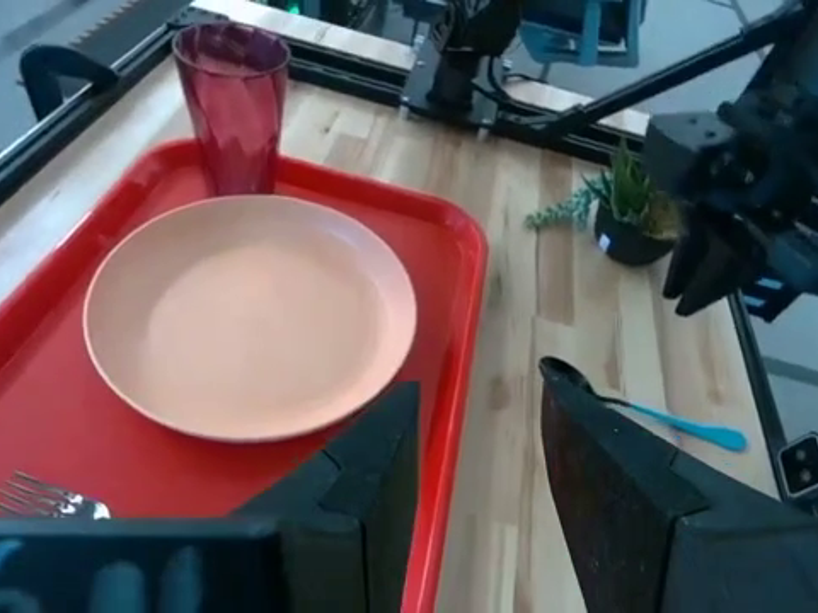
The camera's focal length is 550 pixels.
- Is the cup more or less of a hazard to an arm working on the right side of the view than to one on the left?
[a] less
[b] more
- a
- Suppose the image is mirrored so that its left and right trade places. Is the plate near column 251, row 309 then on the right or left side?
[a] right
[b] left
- a
